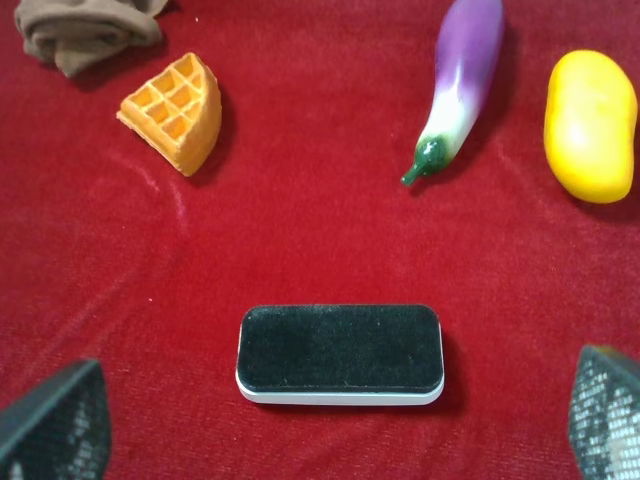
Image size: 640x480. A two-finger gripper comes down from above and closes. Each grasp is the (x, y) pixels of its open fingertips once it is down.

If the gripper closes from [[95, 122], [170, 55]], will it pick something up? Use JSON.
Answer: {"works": false, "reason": "misses"}

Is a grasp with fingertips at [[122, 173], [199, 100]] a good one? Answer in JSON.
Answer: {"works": false, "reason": "finger_hits_object"}

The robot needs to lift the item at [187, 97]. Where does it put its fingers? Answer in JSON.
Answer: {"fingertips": [[147, 154], [227, 85]]}

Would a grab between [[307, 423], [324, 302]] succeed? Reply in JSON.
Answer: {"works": true}

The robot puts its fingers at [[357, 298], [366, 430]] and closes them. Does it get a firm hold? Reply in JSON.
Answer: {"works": true}

